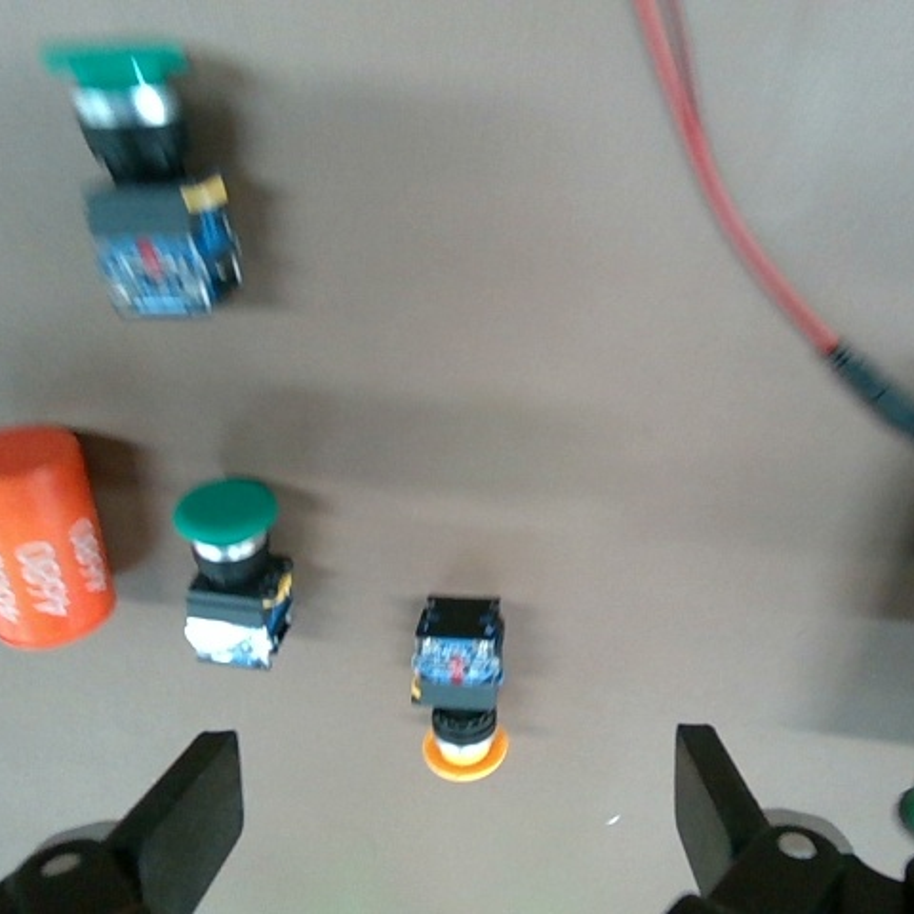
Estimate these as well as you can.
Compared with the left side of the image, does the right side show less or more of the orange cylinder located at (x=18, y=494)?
less
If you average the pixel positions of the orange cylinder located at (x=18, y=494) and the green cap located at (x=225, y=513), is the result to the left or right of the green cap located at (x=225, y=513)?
left
